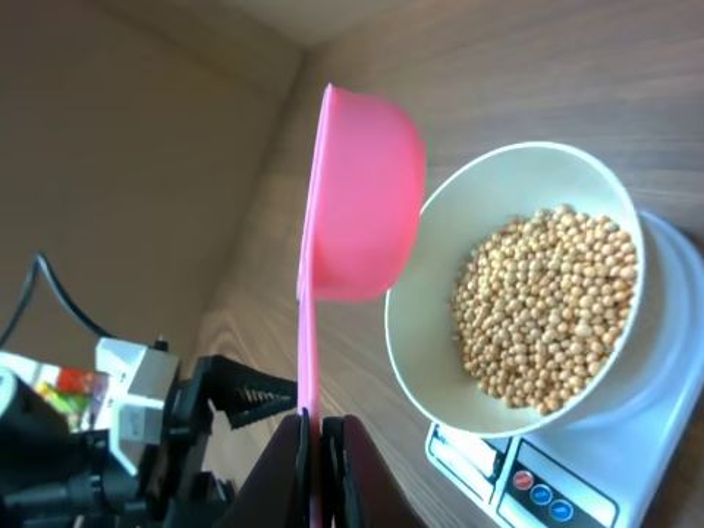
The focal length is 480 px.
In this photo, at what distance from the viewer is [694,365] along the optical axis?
0.828 ft

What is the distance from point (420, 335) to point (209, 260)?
729 millimetres

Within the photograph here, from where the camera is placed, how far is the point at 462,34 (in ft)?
1.764

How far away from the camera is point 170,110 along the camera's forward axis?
0.861 meters

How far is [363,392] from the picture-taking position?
49.6cm

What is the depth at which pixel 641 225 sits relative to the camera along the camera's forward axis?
0.707 feet

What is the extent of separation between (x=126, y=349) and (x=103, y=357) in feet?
0.045

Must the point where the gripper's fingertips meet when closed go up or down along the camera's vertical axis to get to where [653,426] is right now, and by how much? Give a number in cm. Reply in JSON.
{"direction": "down", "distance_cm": 5.1}

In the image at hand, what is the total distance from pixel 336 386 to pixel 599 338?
1.070 ft

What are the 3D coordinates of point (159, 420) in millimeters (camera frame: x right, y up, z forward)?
(-112, -91, 268)

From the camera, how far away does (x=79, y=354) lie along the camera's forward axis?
3.030 feet

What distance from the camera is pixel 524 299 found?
11.61 inches

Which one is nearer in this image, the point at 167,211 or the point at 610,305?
the point at 610,305

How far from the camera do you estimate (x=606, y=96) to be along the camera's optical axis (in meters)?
0.366

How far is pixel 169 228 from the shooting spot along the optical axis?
922 mm

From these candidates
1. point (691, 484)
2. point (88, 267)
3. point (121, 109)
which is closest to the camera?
point (691, 484)

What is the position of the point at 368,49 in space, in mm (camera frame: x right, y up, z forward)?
(25, 329, 728)

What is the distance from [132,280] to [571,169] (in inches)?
34.18

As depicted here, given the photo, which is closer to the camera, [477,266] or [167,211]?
[477,266]

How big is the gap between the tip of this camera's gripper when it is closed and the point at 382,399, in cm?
38.9

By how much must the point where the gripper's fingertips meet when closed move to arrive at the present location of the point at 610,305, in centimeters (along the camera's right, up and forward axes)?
(14.7, 1.2, 17.2)

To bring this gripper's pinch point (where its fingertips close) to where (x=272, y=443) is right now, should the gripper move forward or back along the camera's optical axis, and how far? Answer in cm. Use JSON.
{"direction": "back", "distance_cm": 1.7}

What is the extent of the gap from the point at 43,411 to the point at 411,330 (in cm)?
24.5

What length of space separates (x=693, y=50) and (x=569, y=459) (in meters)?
0.275

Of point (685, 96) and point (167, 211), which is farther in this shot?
point (167, 211)

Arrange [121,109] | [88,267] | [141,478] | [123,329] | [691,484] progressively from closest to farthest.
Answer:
[691,484] → [141,478] → [121,109] → [88,267] → [123,329]

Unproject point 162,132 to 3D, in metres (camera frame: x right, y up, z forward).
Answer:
(-0.355, 0.245, 0.865)
